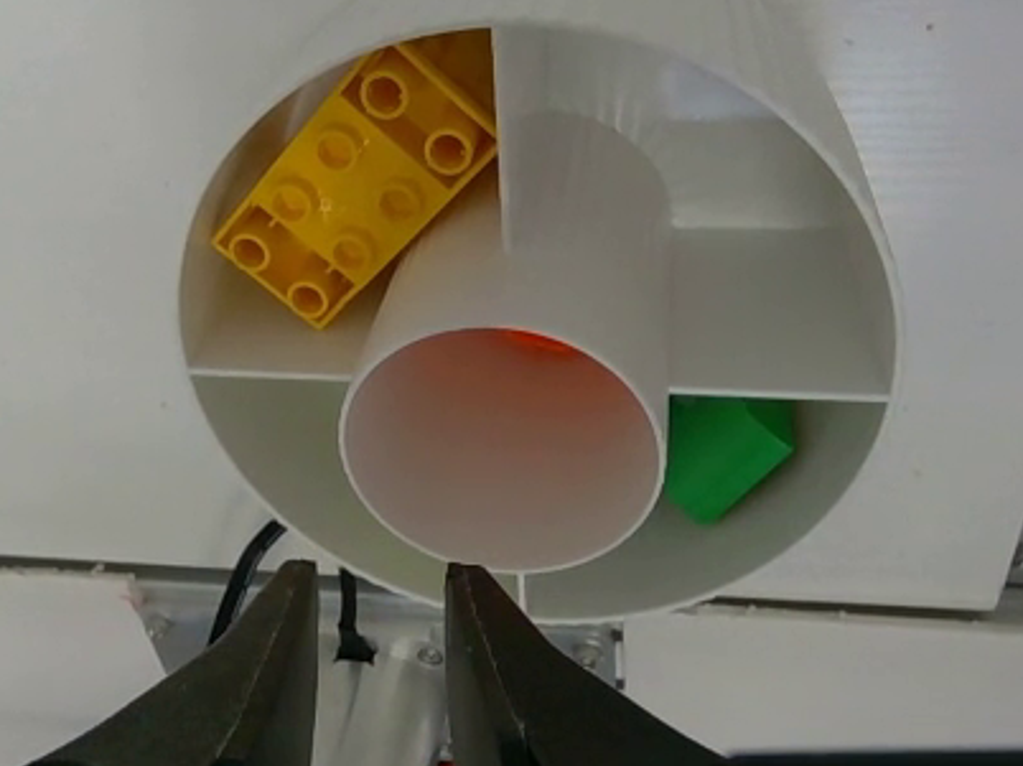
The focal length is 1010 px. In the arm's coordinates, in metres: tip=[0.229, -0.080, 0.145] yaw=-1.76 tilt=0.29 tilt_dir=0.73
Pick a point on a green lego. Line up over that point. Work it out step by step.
Green lego: pixel (726, 441)
Going straight down, the gripper lands at: (518, 143)
Offset right in the image ≈ 0.060 m
Offset up in the image ≈ -0.038 m
Image right, in the arm's axes = (cos(yaw), sin(yaw)) = (cos(-1.76), sin(-1.76)) = (-0.188, -0.982)
Image up, in the arm's axes = (-sin(yaw), cos(yaw)) = (0.982, -0.188)
Move = offset right * image right + offset up * image up = 0.060 * (-0.188, -0.982) + (-0.038) * (0.982, -0.188) = (-0.049, -0.052) m
New position = tip + move = (0.229, -0.080) + (-0.049, -0.052) = (0.180, -0.132) m
Length of the move = sqrt((-0.049)^2 + (-0.052)^2) = 0.071 m
Already lined up (within 0.02 m)? 0.071 >= 0.02, so no
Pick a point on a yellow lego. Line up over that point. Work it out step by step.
Yellow lego: pixel (405, 136)
Going straight down, the gripper lands at: (518, 143)
Offset right in the image ≈ -0.014 m
Offset up in the image ≈ 0.032 m
Image right, in the arm's axes = (cos(yaw), sin(yaw)) = (cos(-1.76), sin(-1.76)) = (-0.188, -0.982)
Image up, in the arm's axes = (-sin(yaw), cos(yaw)) = (0.982, -0.188)
Move = offset right * image right + offset up * image up = -0.014 * (-0.188, -0.982) + 0.032 * (0.982, -0.188) = (0.034, 0.008) m
New position = tip + move = (0.229, -0.080) + (0.034, 0.008) = (0.263, -0.072) m
Length of the move = sqrt(0.034^2 + 0.008^2) = 0.035 m
Already lined up (within 0.02 m)? 0.035 >= 0.02, so no
